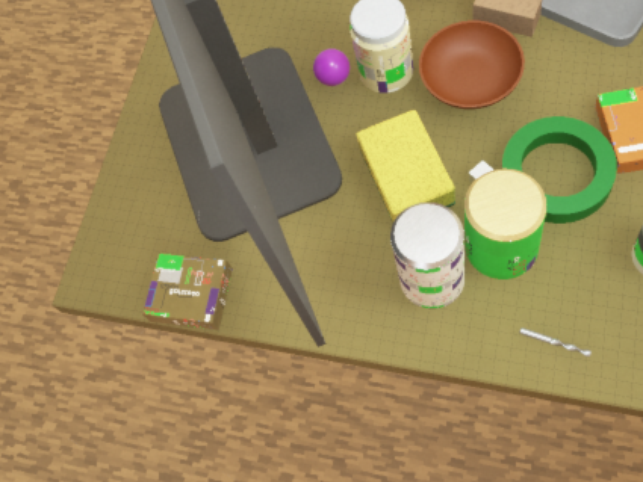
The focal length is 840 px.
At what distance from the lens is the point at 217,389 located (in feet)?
5.762

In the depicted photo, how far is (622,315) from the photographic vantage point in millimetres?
825

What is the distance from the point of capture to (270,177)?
0.936 m

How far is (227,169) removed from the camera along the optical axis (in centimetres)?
46.1

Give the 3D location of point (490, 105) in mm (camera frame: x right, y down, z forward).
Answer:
(184, -148, 907)

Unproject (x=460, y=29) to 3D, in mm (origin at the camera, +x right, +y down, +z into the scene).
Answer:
(160, -244, 955)

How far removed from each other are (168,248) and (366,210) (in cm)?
22.4

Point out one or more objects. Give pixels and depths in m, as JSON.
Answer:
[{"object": "box", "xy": [188, 290], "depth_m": 0.880}, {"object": "bowl", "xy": [471, 64], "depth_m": 0.958}, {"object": "can", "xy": [428, 254], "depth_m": 0.751}]

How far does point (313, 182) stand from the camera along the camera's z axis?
0.925m

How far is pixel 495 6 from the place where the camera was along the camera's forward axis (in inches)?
37.20

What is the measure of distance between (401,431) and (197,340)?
0.473 metres

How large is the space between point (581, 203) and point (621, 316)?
0.388 feet

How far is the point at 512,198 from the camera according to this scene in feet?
2.530

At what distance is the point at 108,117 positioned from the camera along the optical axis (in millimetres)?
2071

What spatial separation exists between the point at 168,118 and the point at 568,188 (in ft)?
1.518
